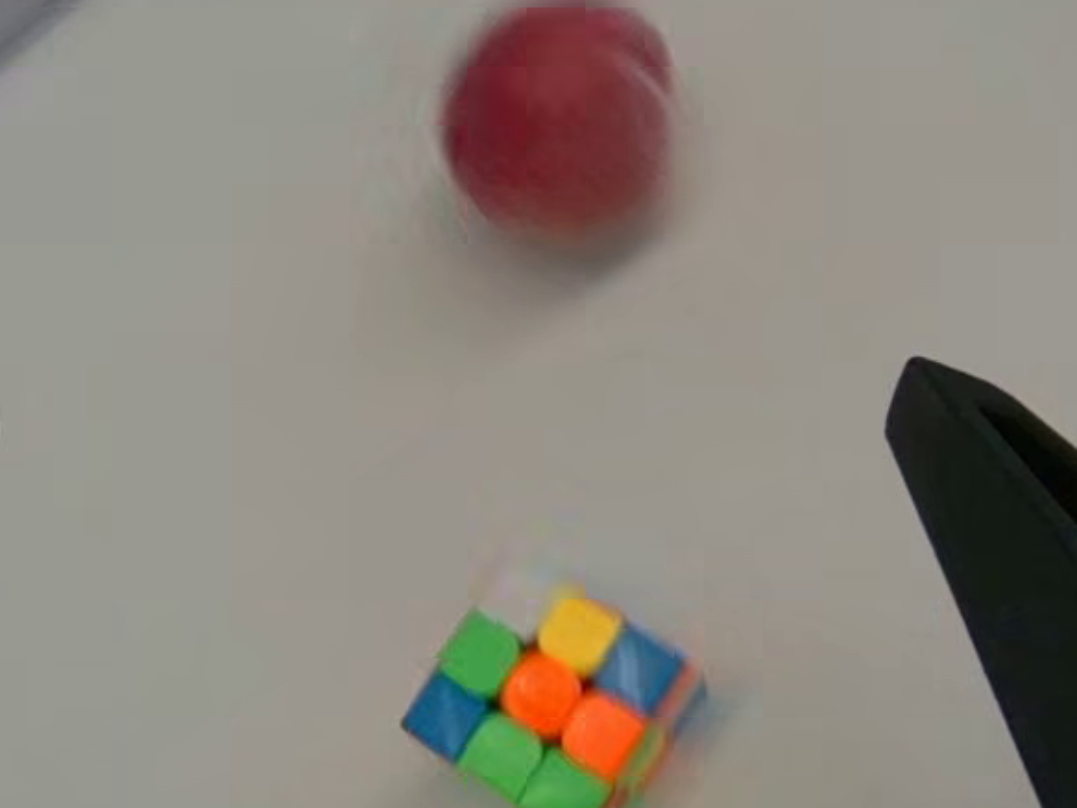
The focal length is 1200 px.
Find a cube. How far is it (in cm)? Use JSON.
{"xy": [558, 697], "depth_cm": 30.2}
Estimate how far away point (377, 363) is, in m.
0.413
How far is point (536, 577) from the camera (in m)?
0.314
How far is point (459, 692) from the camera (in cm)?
31.2
